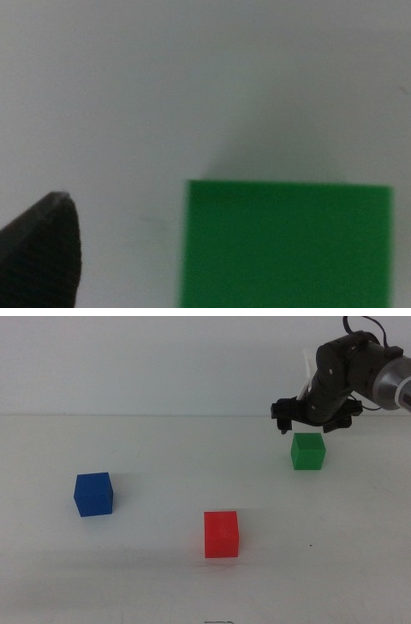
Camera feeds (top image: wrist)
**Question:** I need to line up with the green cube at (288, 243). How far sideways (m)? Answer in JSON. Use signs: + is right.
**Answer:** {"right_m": 0.011}

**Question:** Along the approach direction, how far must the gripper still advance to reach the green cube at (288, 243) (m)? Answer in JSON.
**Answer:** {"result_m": 0.022}

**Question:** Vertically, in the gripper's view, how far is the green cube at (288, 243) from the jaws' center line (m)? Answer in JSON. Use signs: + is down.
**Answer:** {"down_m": 0.018}

